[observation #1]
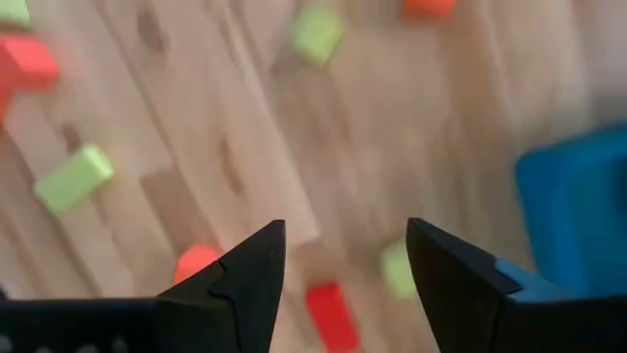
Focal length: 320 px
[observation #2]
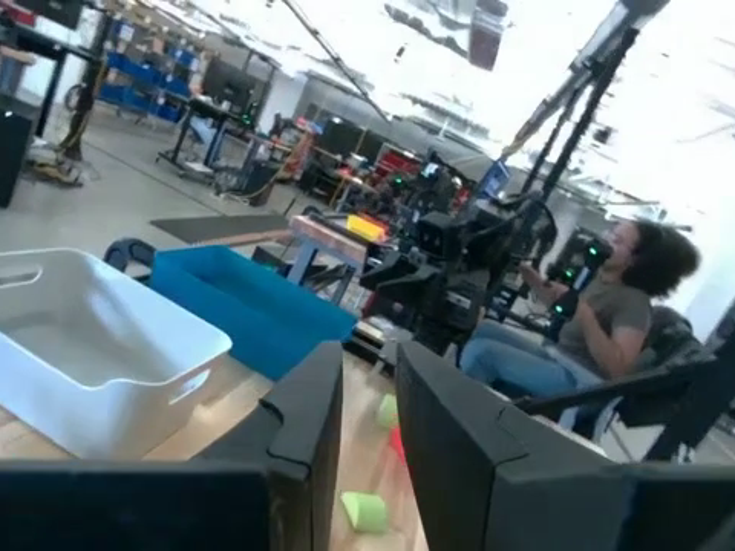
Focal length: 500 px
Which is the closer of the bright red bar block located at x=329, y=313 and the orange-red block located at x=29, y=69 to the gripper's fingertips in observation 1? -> the bright red bar block
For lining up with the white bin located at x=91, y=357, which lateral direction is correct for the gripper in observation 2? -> left
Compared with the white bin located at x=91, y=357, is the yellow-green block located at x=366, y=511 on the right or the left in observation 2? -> right
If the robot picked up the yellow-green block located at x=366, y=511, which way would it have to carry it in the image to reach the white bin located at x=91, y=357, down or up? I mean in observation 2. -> up
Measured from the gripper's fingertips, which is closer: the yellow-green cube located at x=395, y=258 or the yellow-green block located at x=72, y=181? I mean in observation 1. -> the yellow-green cube
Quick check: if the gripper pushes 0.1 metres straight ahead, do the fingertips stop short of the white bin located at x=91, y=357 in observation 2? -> yes
